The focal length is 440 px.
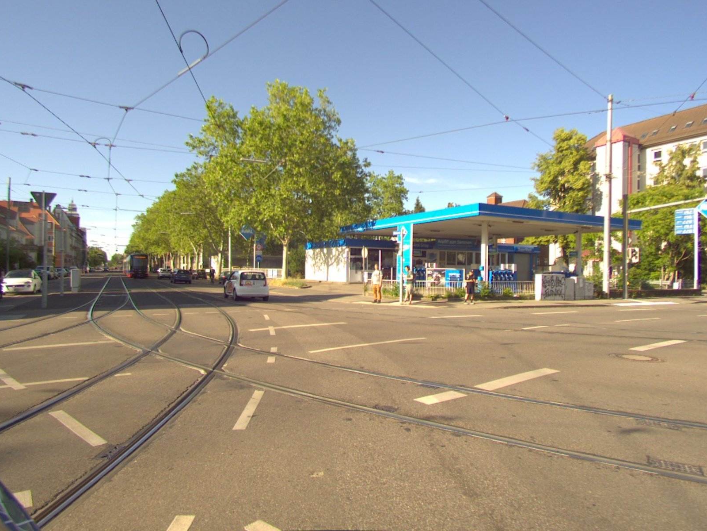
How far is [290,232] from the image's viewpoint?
37.3m

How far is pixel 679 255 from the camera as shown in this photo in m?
46.6

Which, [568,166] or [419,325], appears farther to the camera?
[568,166]

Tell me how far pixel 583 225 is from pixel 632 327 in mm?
21854

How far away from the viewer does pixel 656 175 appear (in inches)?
2222

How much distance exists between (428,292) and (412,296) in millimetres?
876

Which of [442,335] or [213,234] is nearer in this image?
[442,335]

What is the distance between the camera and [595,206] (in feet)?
207

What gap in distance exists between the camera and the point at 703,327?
40.9 feet

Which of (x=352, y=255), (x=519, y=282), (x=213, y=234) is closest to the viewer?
(x=519, y=282)

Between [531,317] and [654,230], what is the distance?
33255mm

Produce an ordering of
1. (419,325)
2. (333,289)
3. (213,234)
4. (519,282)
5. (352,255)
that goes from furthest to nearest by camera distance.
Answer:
(213,234) > (352,255) > (333,289) > (519,282) > (419,325)

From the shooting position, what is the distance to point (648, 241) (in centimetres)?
4323

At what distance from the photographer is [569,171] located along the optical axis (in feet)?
189

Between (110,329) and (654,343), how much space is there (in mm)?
11654

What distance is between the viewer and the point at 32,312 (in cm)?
1383

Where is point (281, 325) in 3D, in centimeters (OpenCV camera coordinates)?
(-179, 144, 1089)

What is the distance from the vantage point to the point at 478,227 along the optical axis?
33.8 meters

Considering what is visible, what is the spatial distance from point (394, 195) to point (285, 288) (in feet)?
147

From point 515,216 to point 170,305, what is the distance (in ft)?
65.0

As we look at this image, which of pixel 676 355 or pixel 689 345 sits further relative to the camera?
pixel 689 345

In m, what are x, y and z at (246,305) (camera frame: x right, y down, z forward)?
(-4.20, 1.53, 17.13)

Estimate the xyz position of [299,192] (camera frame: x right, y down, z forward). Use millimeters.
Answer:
(-4850, -6306, 39274)
